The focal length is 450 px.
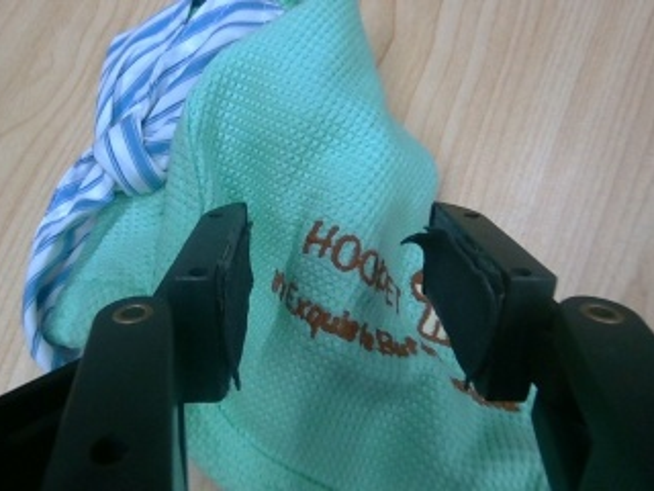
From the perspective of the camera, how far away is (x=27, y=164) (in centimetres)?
16.7

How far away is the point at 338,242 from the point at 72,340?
8.0 centimetres

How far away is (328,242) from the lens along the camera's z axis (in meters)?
0.118

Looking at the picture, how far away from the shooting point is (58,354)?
12.1 centimetres

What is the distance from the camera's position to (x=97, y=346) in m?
0.064

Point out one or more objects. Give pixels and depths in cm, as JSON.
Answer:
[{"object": "green cloth", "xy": [323, 185], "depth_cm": 12.2}, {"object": "blue-and-white striped cloth", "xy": [135, 134], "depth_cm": 14.3}]

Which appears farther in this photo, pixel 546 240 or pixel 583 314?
pixel 546 240

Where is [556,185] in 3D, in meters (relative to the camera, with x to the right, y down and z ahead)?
(0.080, -0.021, 0.158)

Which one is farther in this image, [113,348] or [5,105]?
[5,105]

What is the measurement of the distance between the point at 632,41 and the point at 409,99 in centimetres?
8.8

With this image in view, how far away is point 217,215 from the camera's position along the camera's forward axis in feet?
0.333

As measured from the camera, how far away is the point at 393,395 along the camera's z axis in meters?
0.119

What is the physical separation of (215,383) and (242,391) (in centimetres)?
5.0

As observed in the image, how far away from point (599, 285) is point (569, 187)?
0.035 meters

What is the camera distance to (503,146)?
162 millimetres

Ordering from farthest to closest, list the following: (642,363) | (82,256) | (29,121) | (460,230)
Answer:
(29,121) > (82,256) > (460,230) > (642,363)

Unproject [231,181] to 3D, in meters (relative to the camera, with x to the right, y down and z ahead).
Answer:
(-0.026, -0.018, 0.120)

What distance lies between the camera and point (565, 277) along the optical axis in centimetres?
15.0
